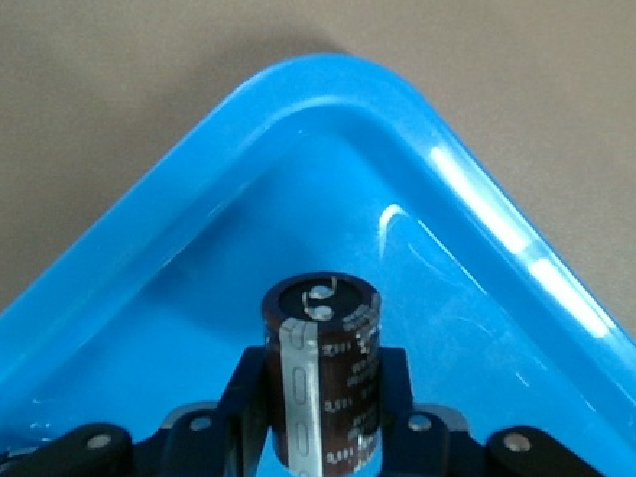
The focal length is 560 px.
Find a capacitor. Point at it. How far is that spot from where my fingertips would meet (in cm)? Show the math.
Where the fingertips would meet: pixel (323, 400), depth: about 16.4 cm
Capacitor: pixel (320, 315), depth: about 13.1 cm
Ahead = object depth - fingertip depth = 13.1 - 16.4 = -3.3 cm
Right of the fingertips: about 0.1 cm
Down from the fingertips: about -3.3 cm
Distance = sqrt(ahead^2 + right^2 + down^2) = sqrt((-3.3)^2 + 0.1^2 + (-3.3)^2) = 4.7 cm
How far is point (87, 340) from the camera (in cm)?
17.9
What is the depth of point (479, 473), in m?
0.11
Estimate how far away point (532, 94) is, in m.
0.19
